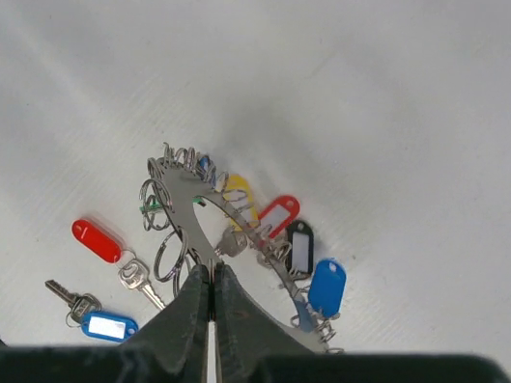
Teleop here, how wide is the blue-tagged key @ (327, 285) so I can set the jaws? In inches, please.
1.0 in
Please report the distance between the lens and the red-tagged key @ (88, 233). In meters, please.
0.348 m
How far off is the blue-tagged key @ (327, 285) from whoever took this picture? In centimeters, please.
32.9 cm
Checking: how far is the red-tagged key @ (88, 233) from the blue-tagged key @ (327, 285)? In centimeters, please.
20.0 cm
